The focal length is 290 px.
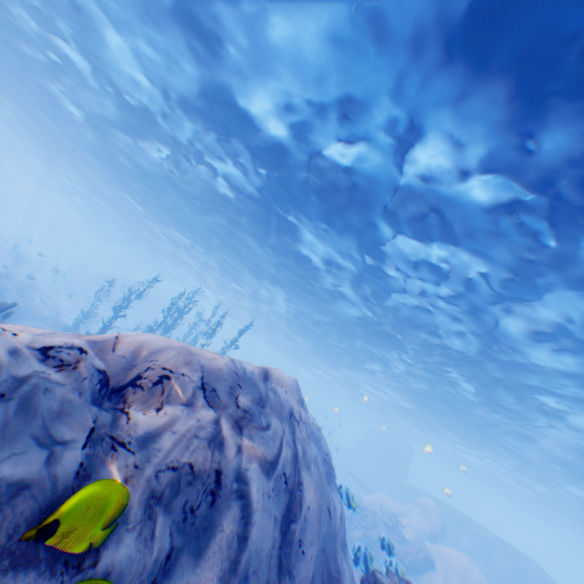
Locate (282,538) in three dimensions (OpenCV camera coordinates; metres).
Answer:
(-0.12, 3.01, 3.56)

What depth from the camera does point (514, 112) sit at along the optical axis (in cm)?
631

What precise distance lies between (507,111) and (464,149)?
1178 mm

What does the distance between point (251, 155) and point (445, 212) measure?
7868mm

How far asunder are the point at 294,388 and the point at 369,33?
8005 mm

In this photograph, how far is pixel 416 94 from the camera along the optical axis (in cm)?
705

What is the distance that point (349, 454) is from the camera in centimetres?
4241

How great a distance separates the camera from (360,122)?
840 cm

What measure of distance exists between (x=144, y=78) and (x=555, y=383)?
22420 millimetres

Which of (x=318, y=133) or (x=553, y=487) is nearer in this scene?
(x=318, y=133)

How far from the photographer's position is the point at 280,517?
145 inches

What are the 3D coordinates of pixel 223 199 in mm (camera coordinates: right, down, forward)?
(-3922, -5273, 16625)

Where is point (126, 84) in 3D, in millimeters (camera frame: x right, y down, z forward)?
(-7334, -9192, 12930)

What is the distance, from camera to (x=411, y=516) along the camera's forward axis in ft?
78.8

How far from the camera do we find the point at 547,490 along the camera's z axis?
93.1 feet

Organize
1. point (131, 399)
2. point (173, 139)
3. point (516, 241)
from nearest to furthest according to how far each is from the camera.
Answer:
point (131, 399) < point (516, 241) < point (173, 139)

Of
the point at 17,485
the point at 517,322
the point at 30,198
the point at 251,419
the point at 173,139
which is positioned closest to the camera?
the point at 17,485

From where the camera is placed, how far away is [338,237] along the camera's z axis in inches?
532

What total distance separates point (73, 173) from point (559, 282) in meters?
38.5

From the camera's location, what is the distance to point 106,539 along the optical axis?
206cm

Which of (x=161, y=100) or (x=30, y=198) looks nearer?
(x=161, y=100)

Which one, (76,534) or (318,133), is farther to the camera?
(318,133)

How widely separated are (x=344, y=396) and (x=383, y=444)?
974 cm
